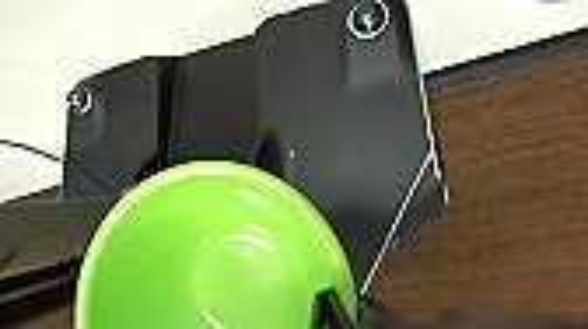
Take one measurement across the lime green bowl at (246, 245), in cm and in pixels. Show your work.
True size: about 12.6 cm
Endpoints: (92, 245), (337, 245)
Size in the image = 337 - 92 = 245 px
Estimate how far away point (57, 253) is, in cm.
22.7
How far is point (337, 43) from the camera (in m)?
0.446
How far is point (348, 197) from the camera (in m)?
0.407
